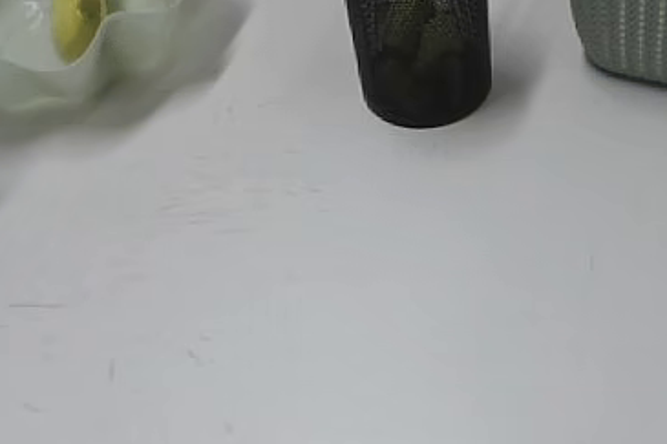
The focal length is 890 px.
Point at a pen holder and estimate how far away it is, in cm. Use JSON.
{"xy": [412, 31], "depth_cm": 46.0}
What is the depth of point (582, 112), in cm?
49.6
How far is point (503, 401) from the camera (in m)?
0.389
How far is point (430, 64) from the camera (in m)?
0.475
